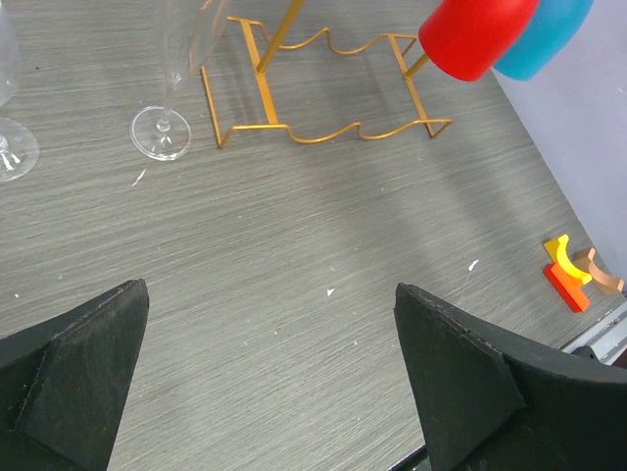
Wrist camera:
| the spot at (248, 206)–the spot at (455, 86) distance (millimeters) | 465 |
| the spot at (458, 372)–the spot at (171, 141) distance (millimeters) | 430 |
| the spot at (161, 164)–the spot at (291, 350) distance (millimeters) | 242 |
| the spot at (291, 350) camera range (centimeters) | 43.8 |
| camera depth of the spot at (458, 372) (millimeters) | 100 |
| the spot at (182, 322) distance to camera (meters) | 0.398 |
